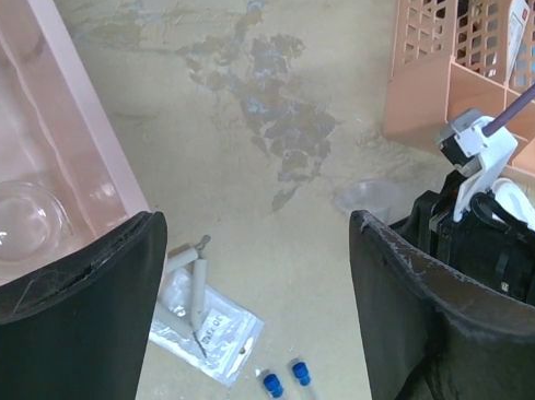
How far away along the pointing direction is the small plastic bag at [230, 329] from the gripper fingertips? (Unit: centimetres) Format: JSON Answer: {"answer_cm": 7}
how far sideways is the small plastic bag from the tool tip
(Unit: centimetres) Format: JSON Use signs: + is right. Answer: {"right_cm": -3}
